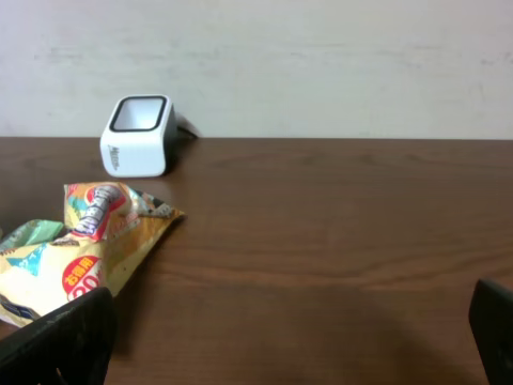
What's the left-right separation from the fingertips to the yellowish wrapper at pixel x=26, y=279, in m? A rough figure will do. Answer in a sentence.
The left/right displacement of the yellowish wrapper at pixel x=26, y=279 relative to the tool tip is 0.17 meters to the left.
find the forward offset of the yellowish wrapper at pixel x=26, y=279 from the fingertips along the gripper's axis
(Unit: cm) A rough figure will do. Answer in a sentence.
To be level with the yellowish wrapper at pixel x=26, y=279, the gripper must still advance 11 centimeters.
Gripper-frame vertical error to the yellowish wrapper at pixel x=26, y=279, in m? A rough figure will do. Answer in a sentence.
The up/down move of the end effector in its own frame that lines it up with the yellowish wrapper at pixel x=26, y=279 is 0.08 meters down.
